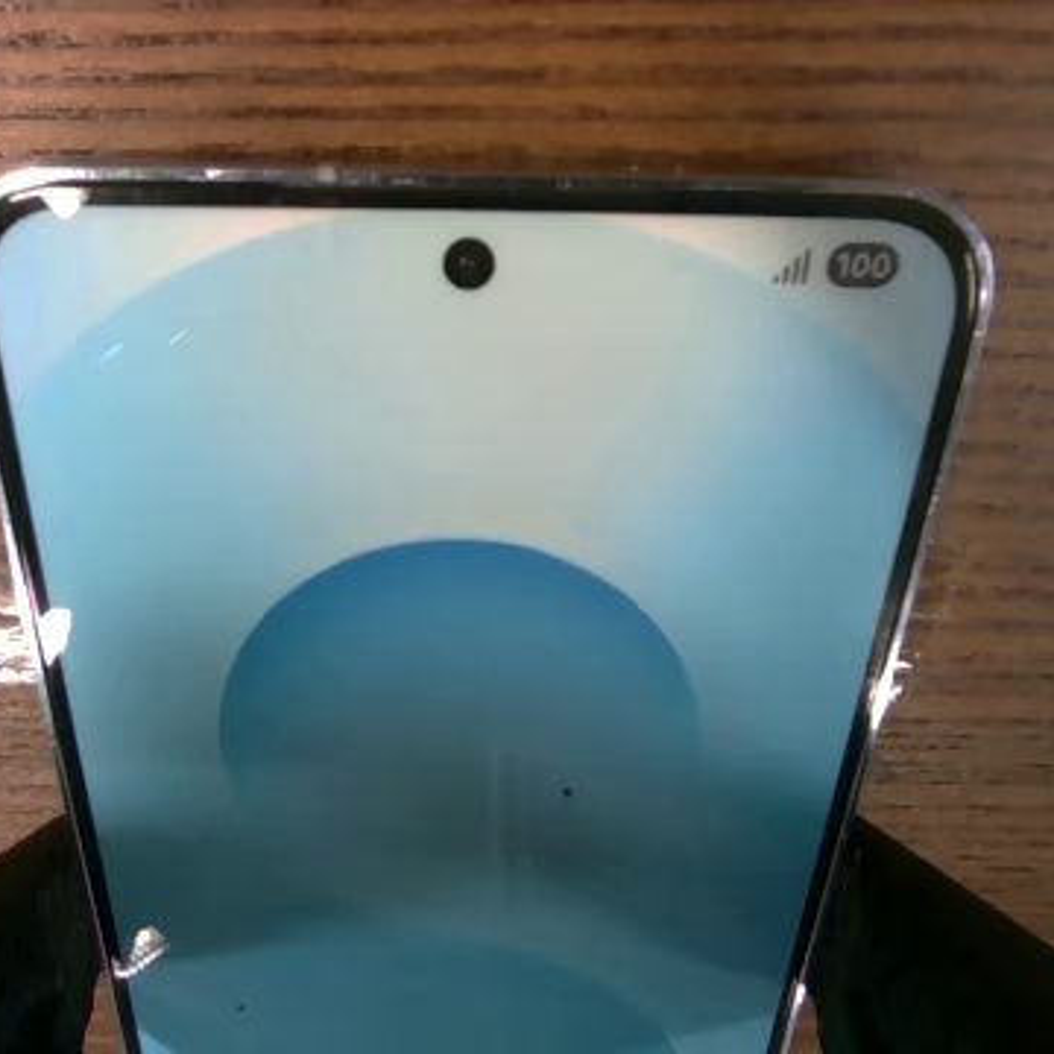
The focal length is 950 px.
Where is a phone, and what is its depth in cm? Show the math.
Position in the image: (466, 449)
Edges: (27, 611), (906, 611)
Span in pixels = 906 - 27 = 879 px
Physical span: about 6.9 cm
Depth = focal length * physical span / span in pixels = 950 * 6.9 / 879 = 7.5 cm
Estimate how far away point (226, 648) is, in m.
0.075
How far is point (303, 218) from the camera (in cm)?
6.2
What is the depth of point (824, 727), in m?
0.078
